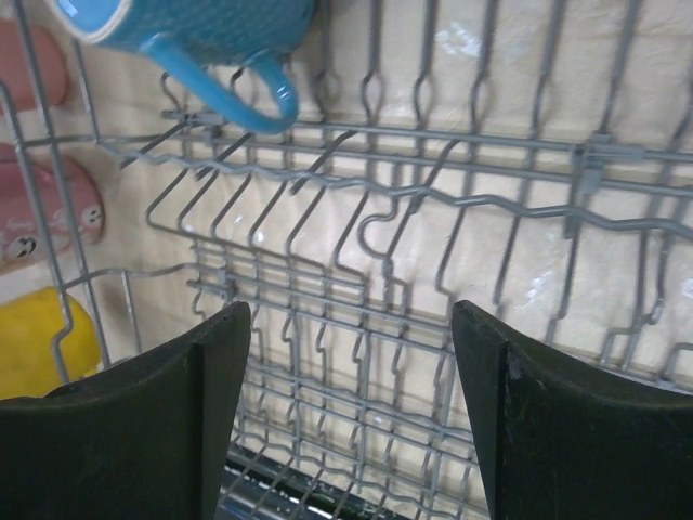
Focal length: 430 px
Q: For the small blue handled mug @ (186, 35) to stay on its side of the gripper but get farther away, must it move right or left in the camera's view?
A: left
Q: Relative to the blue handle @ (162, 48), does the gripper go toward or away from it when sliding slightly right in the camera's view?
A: away from
